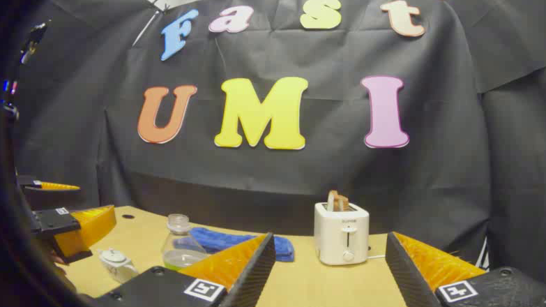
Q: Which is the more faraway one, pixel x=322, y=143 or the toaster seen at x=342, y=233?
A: pixel x=322, y=143
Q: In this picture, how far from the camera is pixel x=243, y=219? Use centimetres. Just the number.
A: 83.0
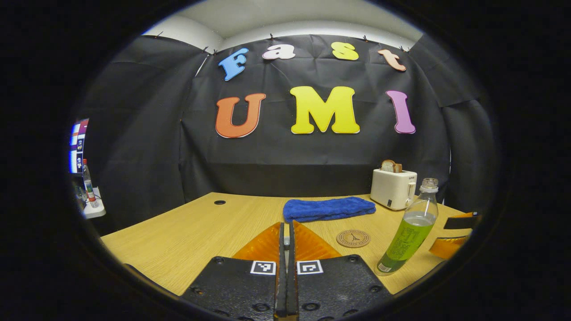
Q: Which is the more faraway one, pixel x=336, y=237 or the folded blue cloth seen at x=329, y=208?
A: folded blue cloth seen at x=329, y=208
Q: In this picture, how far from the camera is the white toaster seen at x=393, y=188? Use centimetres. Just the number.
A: 38.2
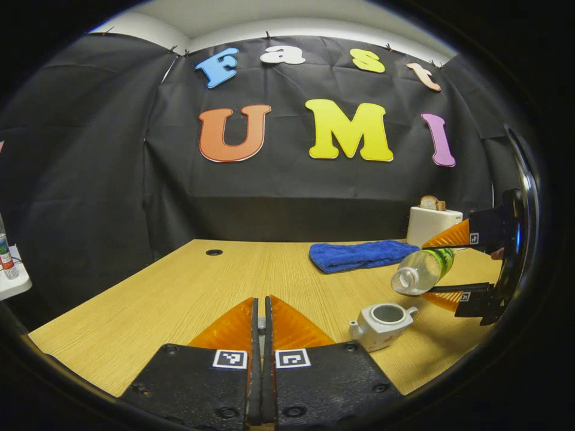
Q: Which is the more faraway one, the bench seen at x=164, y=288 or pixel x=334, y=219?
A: pixel x=334, y=219
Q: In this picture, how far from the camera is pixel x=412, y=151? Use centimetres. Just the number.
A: 61.3
